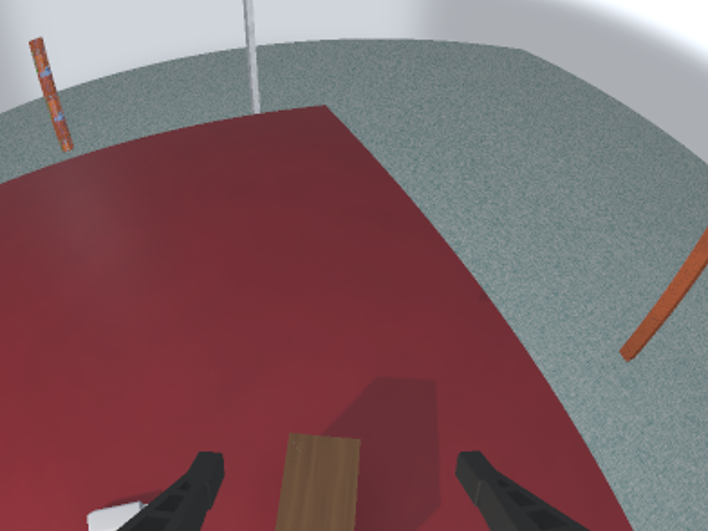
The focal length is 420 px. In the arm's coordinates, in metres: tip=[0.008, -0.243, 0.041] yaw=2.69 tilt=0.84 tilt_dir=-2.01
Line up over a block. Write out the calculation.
Block: at (316, 517)
Going straight down, the gripper lands at: (335, 516)
Error right in the picture ≈ -0.010 m
Error up in the picture ≈ 0.000 m
Picture right, in the arm's axes = (cos(yaw), sin(yaw)) = (cos(2.69), sin(2.69)) = (-0.900, 0.436)
Picture up, in the arm's axes = (-sin(yaw), cos(yaw)) = (-0.436, -0.900)
Move = error right × picture right + error up × picture up = -0.010 × (-0.900, 0.436) + 0.000 × (-0.436, -0.900) = (0.009, -0.004) m
Target = tip + move = (0.008, -0.243) + (0.009, -0.004) = (0.017, -0.247) m
Length of the move = √(0.009² + (-0.004)²) = 0.010 m
Lined up before the move (within 0.02 m)? 0.010 < 0.02, so yes
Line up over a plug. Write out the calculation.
Plug: at (111, 519)
Going straight down, the gripper lands at: (335, 516)
Error right in the picture ≈ -0.138 m
Error up in the picture ≈ -0.004 m
Picture right, in the arm's axes = (cos(yaw), sin(yaw)) = (cos(2.69), sin(2.69)) = (-0.900, 0.436)
Picture up, in the arm's axes = (-sin(yaw), cos(yaw)) = (-0.436, -0.900)
Move = error right × picture right + error up × picture up = -0.138 × (-0.900, 0.436) + (-0.004) × (-0.436, -0.900) = (0.126, -0.057) m
Target = tip + move = (0.008, -0.243) + (0.126, -0.057) = (0.134, -0.300) m
Length of the move = √(0.126² + (-0.057)²) = 0.138 m
Lined up before the move (within 0.02 m)? 0.138 ≥ 0.02, so no
